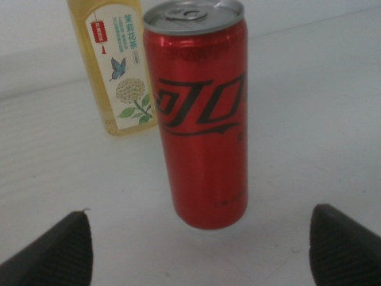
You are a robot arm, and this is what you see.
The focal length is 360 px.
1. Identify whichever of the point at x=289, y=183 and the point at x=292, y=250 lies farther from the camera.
the point at x=289, y=183
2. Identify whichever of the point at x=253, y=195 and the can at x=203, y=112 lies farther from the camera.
the point at x=253, y=195
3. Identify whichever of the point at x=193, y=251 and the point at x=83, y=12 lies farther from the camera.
the point at x=83, y=12
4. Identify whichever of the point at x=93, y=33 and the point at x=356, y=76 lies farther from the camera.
the point at x=356, y=76
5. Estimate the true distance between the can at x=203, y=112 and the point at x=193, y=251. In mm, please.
104 millimeters
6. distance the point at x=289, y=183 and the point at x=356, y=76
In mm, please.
211 millimeters
